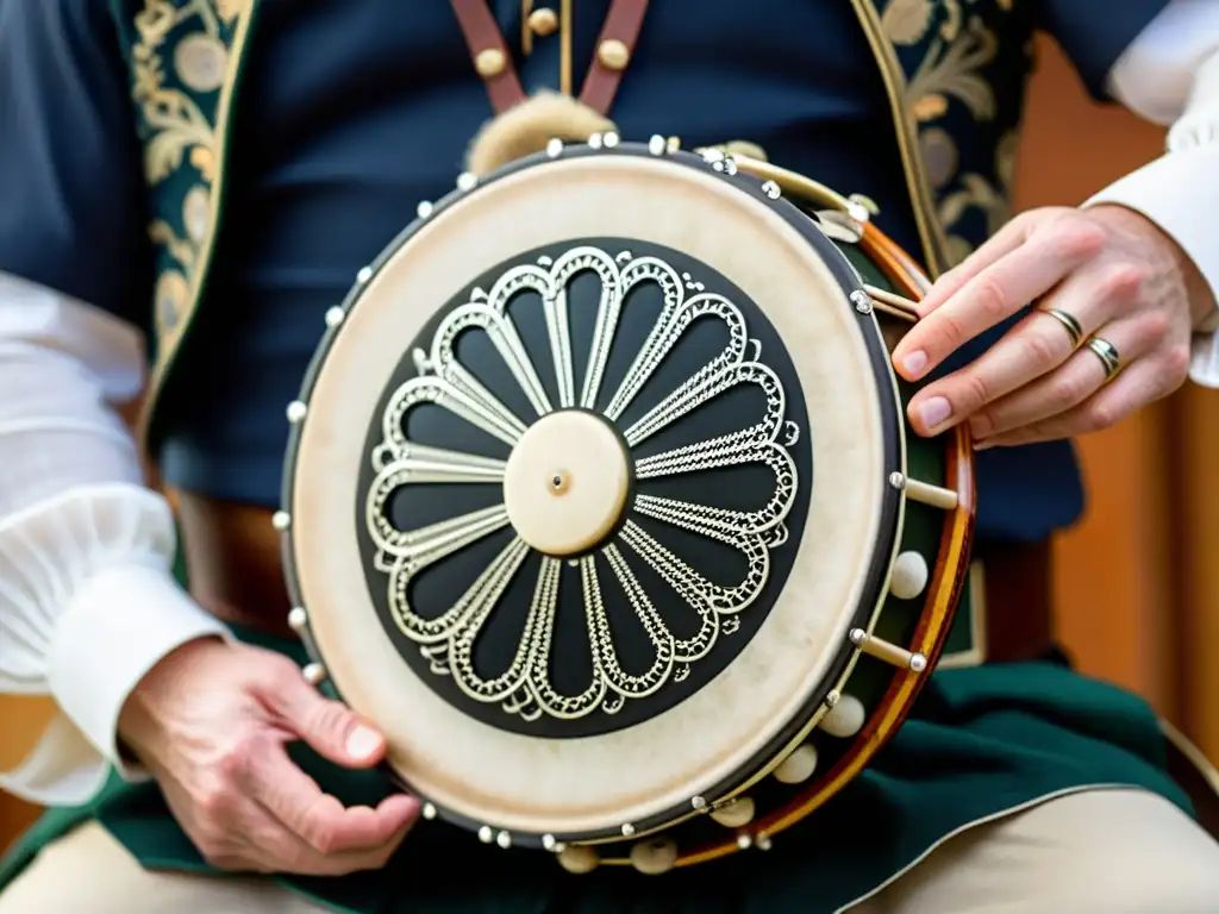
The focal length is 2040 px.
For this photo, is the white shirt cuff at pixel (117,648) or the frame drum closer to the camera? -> The frame drum.
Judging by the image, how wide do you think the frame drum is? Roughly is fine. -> Roughly 0.31 metres.
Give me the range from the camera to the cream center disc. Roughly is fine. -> Roughly 0.87 metres.
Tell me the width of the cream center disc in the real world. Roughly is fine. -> Roughly 0.06 metres.
